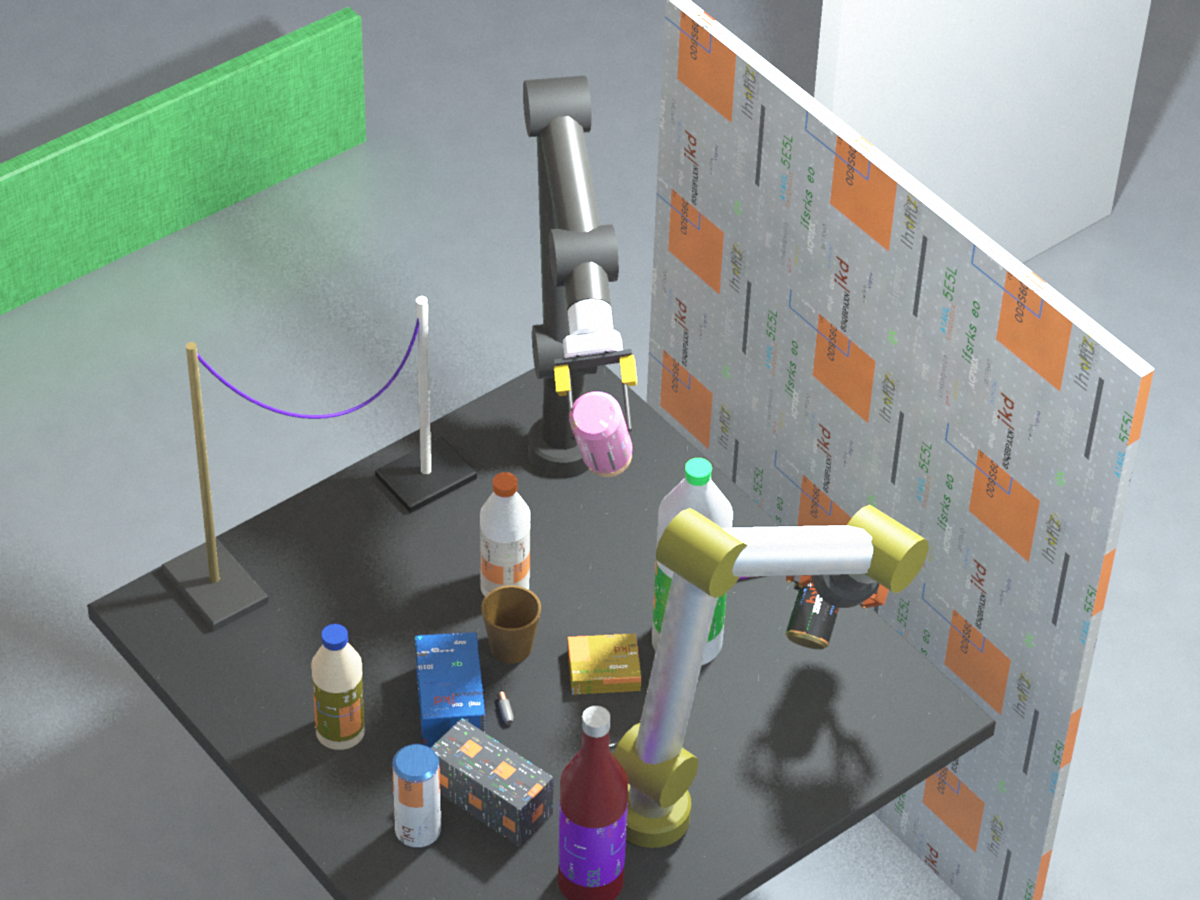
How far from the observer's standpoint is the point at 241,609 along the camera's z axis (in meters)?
3.889

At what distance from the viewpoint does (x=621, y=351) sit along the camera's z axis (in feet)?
12.126

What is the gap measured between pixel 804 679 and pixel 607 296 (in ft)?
1.763

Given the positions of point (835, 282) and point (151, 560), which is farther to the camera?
point (151, 560)

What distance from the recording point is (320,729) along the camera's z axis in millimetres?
3745

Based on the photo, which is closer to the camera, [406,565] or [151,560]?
[406,565]

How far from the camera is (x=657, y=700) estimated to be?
3.536m

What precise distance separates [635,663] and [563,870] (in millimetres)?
337

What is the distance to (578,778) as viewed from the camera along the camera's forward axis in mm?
3466

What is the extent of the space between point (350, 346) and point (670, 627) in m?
1.725

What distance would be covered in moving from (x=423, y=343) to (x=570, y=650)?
421 millimetres

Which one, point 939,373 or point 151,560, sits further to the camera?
point 151,560

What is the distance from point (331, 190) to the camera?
5.352 metres

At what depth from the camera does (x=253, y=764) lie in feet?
12.270

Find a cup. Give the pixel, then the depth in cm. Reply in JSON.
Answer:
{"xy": [511, 622], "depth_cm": 387.8}

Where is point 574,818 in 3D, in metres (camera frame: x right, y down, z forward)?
(-0.028, 0.411, 3.497)

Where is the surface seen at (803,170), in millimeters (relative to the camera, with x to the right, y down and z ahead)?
(250, -344, 3859)

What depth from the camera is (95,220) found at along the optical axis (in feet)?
16.817
